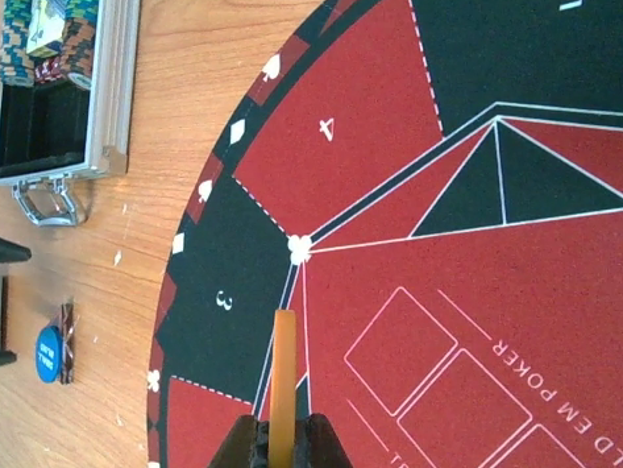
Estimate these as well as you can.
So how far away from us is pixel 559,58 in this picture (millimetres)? About 195 millimetres.
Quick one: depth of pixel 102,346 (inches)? About 15.4 inches.
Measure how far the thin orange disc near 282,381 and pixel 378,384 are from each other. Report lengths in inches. About 5.8 inches.
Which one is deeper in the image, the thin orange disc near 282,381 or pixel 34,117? Pixel 34,117.
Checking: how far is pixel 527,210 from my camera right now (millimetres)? About 196 millimetres.
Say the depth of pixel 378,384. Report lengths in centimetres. About 22.8 centimetres.
